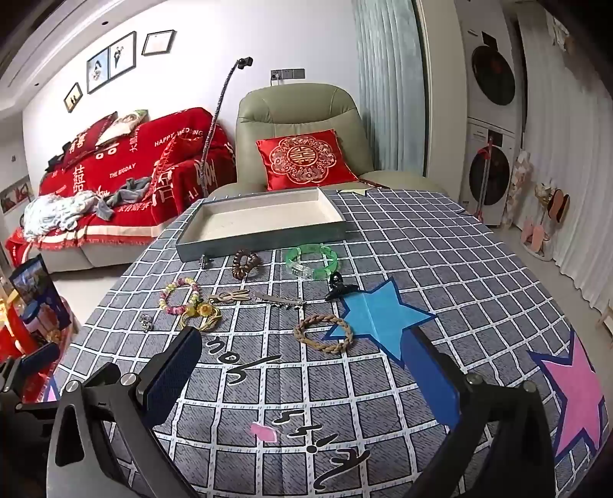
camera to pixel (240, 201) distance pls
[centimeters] around 54.2 cm
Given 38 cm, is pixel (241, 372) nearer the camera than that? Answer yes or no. yes
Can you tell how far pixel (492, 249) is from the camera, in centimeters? around 34.7 cm
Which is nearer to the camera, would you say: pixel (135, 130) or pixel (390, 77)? pixel (390, 77)
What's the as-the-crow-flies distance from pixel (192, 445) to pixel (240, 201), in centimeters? around 50.6 cm
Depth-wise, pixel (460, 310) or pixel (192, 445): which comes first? pixel (192, 445)
